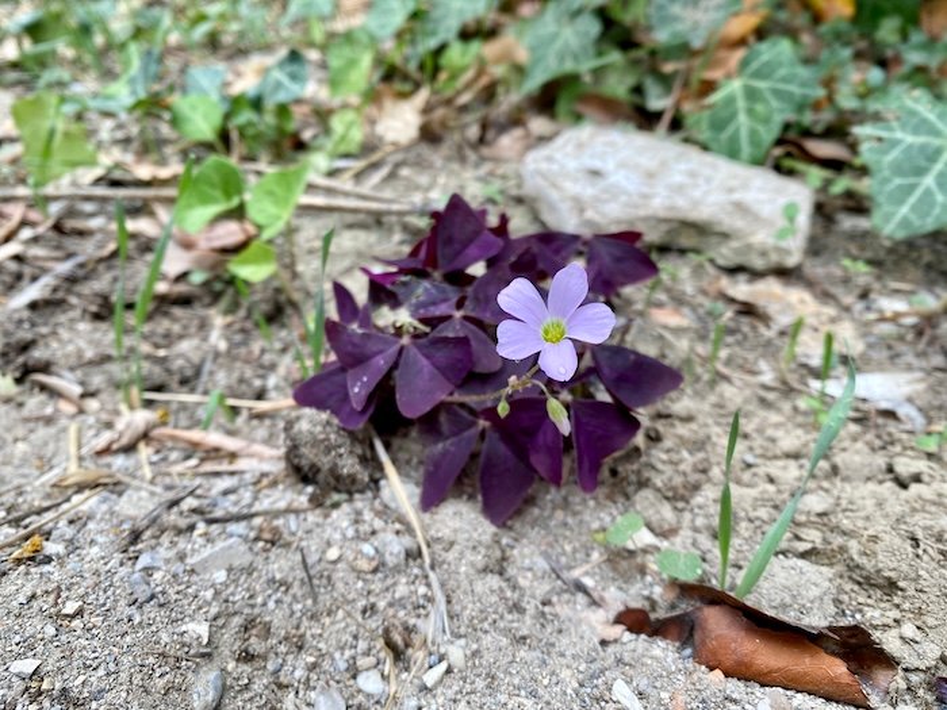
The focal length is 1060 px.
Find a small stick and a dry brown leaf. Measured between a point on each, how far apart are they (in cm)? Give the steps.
Small stick: at (418, 534), depth ≈ 29.1 cm
Dry brown leaf: at (214, 442), depth ≈ 32.3 cm
Difference in the image plane ≈ 6.8 cm
Depth difference = 32.3 − 29.1 = 3.2 cm
Distance = √(difference in the image plane² + depth difference²) = √(6.8² + 3.2²) = 7.5 cm
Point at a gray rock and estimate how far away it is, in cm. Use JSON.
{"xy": [667, 196], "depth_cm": 40.0}
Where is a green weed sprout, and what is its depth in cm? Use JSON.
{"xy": [793, 503], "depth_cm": 25.4}
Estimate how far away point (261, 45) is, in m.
0.573
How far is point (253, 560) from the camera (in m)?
0.282
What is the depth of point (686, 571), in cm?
27.6
